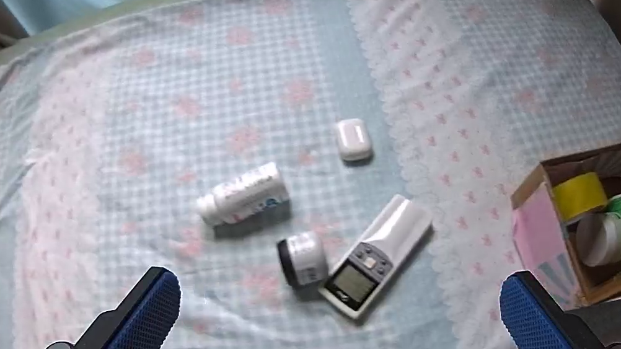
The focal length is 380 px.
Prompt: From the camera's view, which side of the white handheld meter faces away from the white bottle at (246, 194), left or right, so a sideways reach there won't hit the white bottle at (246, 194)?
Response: right

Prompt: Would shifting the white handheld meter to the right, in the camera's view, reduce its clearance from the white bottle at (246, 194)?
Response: no

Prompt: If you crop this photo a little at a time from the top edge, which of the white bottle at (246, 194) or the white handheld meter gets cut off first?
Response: the white bottle

